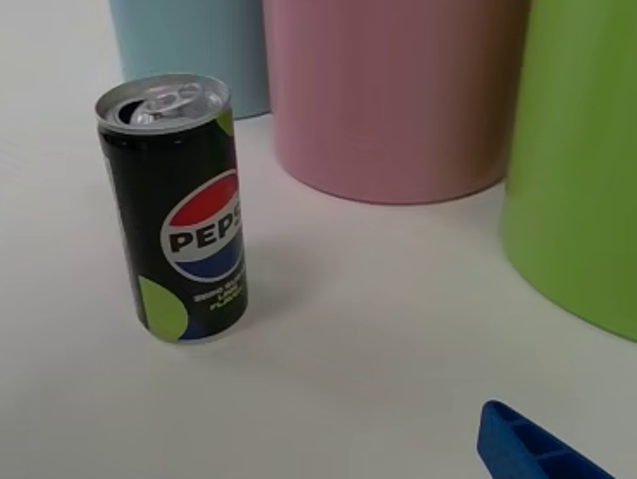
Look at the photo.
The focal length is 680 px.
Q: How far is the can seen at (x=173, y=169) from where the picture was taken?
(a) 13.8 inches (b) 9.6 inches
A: (b) 9.6 inches
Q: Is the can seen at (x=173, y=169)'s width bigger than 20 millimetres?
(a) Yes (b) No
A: (a) Yes
